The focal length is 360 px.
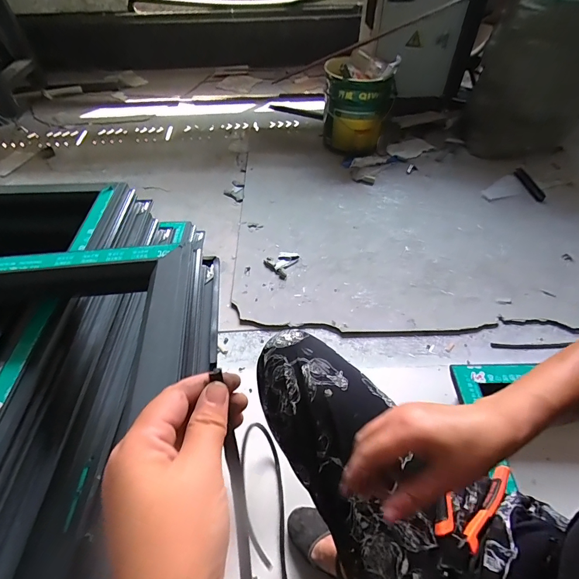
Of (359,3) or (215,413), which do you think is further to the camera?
(359,3)

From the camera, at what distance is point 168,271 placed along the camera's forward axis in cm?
39.2

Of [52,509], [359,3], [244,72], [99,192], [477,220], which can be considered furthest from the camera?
[244,72]

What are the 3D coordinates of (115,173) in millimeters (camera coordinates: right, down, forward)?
(-814, -540, 1668)

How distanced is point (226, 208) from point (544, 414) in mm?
1347

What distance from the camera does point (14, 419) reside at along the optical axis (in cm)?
36.5

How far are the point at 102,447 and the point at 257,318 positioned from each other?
2.082 feet

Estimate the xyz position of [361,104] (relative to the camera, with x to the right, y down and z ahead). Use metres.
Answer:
(0.299, -0.770, 1.487)

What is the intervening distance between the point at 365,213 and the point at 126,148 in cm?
126.4

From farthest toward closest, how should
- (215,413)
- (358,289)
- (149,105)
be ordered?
(149,105) > (358,289) > (215,413)

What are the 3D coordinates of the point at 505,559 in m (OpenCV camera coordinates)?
(0.215, 0.269, 0.355)

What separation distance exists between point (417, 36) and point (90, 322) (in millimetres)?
1644

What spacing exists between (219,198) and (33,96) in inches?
58.73

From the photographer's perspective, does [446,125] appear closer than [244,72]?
Yes

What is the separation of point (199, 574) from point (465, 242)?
4.392 feet

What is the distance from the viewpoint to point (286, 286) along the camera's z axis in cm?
116.5

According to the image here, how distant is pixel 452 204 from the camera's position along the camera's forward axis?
1.41 metres

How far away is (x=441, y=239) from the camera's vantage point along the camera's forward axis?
50.65 inches

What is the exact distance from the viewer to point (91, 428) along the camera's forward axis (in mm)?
461

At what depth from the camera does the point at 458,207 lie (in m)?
1.40

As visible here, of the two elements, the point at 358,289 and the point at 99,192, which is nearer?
the point at 99,192

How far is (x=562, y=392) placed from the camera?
311 mm

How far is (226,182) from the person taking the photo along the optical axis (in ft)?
5.17
